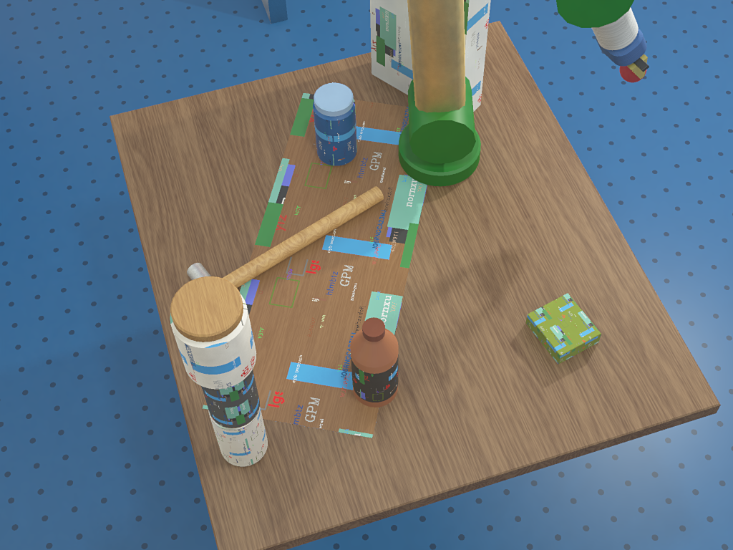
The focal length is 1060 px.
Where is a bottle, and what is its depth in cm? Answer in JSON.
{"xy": [374, 364], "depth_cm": 140.4}
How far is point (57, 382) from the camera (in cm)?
226.0
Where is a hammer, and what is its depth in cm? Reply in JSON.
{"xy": [295, 240], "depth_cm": 163.9}
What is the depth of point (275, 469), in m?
1.451
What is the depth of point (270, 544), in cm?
139.1
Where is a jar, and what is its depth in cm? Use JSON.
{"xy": [335, 124], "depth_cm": 166.3}
